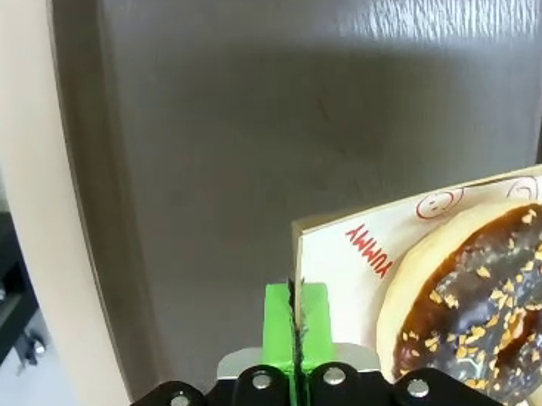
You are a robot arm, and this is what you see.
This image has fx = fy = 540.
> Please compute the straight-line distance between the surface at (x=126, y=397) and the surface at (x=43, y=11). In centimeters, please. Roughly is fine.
30 centimeters
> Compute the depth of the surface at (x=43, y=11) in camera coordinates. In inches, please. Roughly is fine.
11 inches
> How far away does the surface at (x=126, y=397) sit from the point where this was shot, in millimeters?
413 millimeters
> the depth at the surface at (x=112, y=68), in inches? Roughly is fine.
11 inches
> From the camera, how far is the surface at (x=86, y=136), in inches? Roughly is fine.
11 inches
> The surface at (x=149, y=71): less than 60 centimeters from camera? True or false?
true
